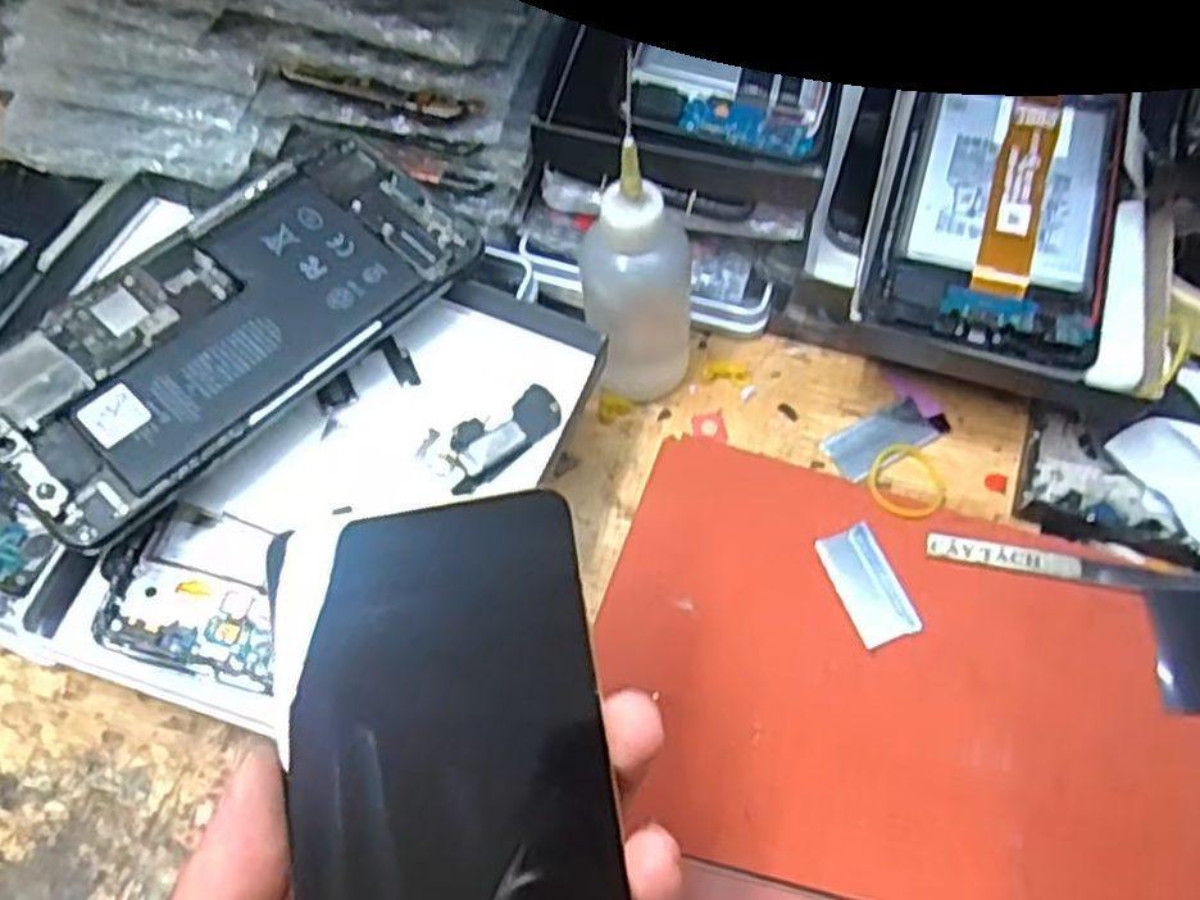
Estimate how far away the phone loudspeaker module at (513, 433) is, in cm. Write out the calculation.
Opposite edges: (453, 487), (561, 414)
Actual span ≈ 4.1 cm
Span in pixels = √((561 − 453)² + (487 − 414)²) = 130 px
Focal length ≈ 970 px
Depth = focal length × actual span ÷ span in pixels = 970 × 4.1 ÷ 130 = 30.6 cm
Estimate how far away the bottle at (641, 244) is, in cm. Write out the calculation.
Opposite edges: (630, 43), (630, 400)
Actual span ≈ 11.3 cm
Span in pixels = 400 − 43 = 357 px
Depth = focal length × actual span ÷ span in pixels = 970 × 11.3 ÷ 357 = 30.7 cm
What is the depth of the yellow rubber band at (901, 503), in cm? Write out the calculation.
Opposite edges: (866, 482), (945, 482)
Actual span ≈ 2.7 cm
Span in pixels = 945 − 866 = 79 px
Depth = focal length × actual span ÷ span in pixels = 970 × 2.7 ÷ 79 = 33.2 cm
